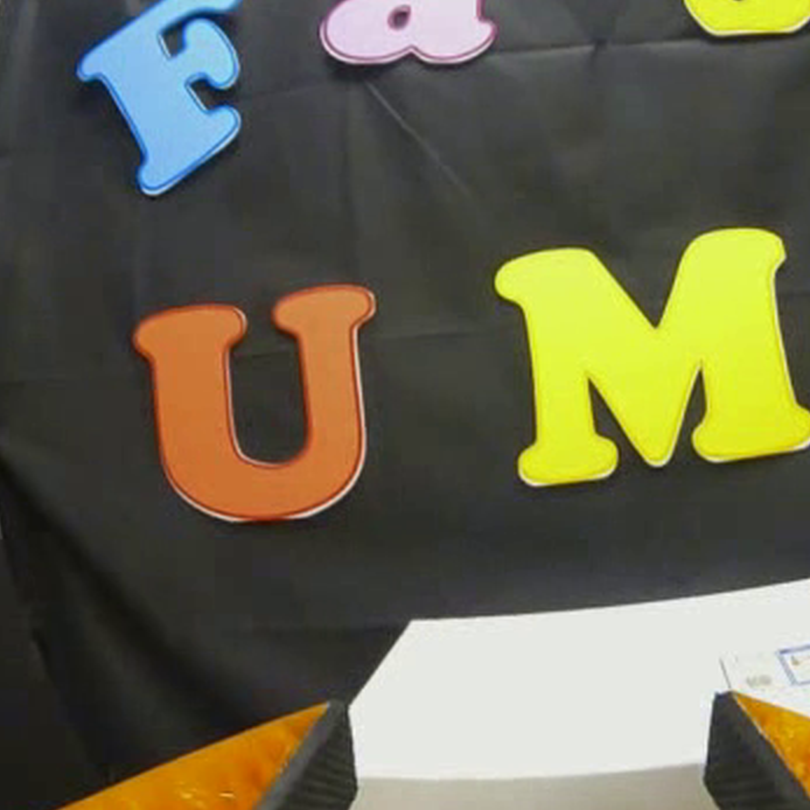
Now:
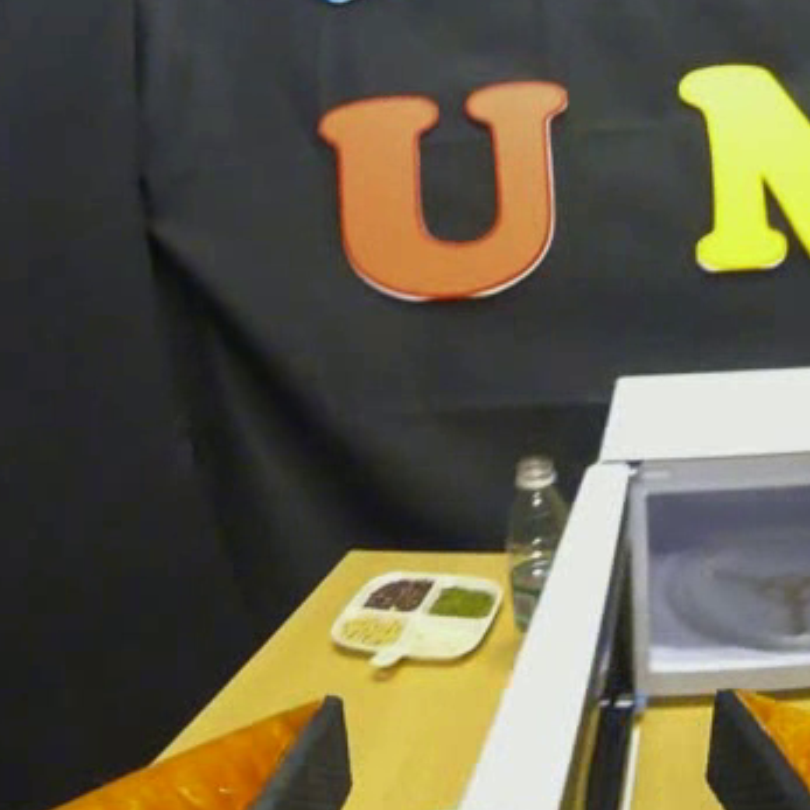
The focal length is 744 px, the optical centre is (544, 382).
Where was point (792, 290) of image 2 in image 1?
[628, 498]
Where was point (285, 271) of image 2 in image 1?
[113, 486]
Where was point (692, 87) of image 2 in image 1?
[509, 280]
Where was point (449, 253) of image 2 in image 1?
[263, 473]
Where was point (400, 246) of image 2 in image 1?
[216, 466]
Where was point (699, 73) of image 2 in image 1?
[517, 263]
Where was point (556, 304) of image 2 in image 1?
[376, 524]
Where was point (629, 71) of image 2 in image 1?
[442, 264]
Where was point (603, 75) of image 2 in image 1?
[415, 271]
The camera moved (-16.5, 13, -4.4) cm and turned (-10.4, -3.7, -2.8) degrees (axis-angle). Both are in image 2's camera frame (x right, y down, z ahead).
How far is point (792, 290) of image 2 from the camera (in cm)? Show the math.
Match in image 1: (628, 498)
Lens distortion: too large to triangulate
Depth ≈ 89.1 cm
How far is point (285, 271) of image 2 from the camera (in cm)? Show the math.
Match in image 1: (113, 486)
Lens distortion: too large to triangulate
Depth ≈ 90.3 cm
